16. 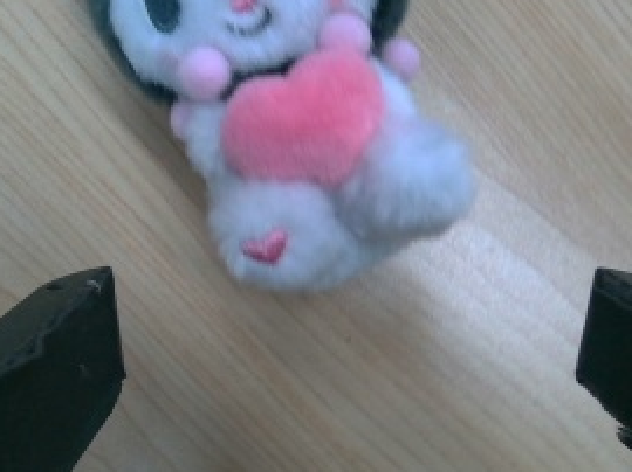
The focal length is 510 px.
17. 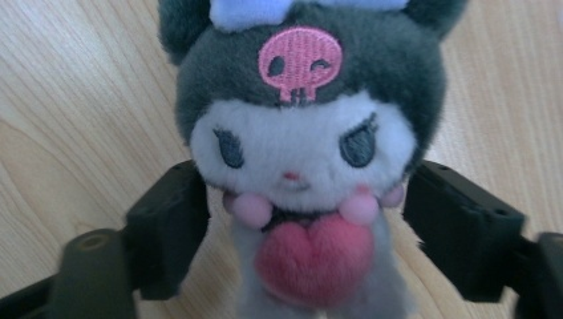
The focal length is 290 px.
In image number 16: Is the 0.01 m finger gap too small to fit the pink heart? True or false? True.
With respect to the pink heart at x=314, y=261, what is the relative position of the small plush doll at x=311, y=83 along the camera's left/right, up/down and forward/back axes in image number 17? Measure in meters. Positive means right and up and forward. [-0.001, 0.036, -0.005]
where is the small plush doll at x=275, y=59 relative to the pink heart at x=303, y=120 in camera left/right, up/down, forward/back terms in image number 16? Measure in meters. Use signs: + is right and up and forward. [-0.006, 0.014, 0.008]
